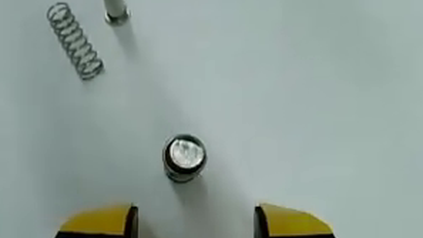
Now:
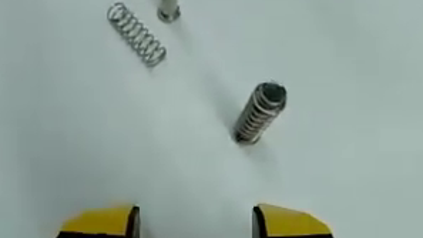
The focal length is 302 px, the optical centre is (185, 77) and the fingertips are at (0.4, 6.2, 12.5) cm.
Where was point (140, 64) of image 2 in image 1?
[76, 74]
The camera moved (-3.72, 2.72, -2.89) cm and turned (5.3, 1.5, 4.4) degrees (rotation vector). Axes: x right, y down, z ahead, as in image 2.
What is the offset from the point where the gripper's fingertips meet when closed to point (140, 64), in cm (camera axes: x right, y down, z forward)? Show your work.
Match in image 1: (76, 74)
Lens distortion: small
Corrected for the turn = (76, 74) rotated by (-5.3, -1.5, -4.4) degrees = (68, 111)
Disparity in x = 68 - 140 = -72 px
Pixels from centre = 68 - 185 = -117 px
Depth = (focal length · move right - pixels from centre · move ahead) / disparity = (302 · (-3.72) - (-117) · (-2.89)) / (-72) = (-1123.44 - 338.13) / (-72) = -1461.57 / (-72) = 20.3 cm
Right of the camera = (x - centre x) · depth / focal length = (140 - 185) · 20.3 / 302 = -3.0 cm
Down from the camera = (y - centre y) · depth / focal length = (64 - 77) · 20.3 / 302 = -0.9 cm
From the fingertips = (right, down, depth) - fingertips = (-3.0, -0.9, 20.3) - (0.4, 6.2, 12.5) = (-3.4, -7.1, 7.8) cm
Between the fingers? no
